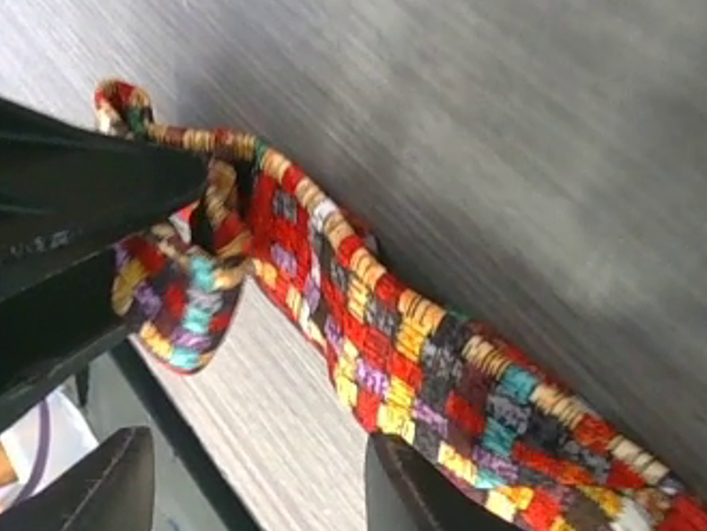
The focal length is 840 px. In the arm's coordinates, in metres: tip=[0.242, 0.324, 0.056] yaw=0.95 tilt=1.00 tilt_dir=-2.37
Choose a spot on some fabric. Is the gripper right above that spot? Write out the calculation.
Fabric: pixel (428, 375)
Going straight down, the gripper lands at: (379, 383)
Gap right in the picture ≈ 0.010 m
Gap up in the picture ≈ 0.010 m
Picture right, in the arm's axes = (cos(yaw), sin(yaw)) = (cos(0.95), sin(0.95)) = (0.582, 0.813)
Picture up, in the arm's axes = (-sin(yaw), cos(yaw)) = (-0.813, 0.582)
Move = gap right × picture right + gap up × picture up = 0.010 × (0.582, 0.813) + 0.010 × (-0.813, 0.582) = (-0.002, 0.014) m
Target = tip + move = (0.242, 0.324) + (-0.002, 0.014) = (0.240, 0.338) m
Length of the move = √((-0.002)² + 0.014²) = 0.014 m
Lined up (within 0.02 m)? 0.014 < 0.02, so yes
